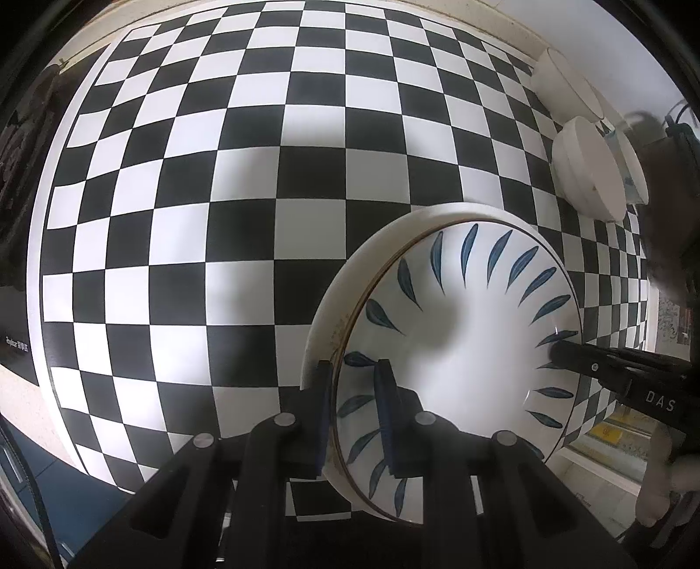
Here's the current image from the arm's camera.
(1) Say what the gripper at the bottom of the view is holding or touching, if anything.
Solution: It seems to be at the plate's edge.
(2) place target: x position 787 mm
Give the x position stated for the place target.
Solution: 787 mm
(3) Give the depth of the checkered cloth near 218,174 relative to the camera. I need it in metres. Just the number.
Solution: 0.151
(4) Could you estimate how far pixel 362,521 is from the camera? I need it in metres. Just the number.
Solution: 0.170
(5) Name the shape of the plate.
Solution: Round.
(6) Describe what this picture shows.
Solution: A wide-angle view past black gripper fingers shows plates and bowls on a black-and-white checkered surface, with a second gripper at the right.
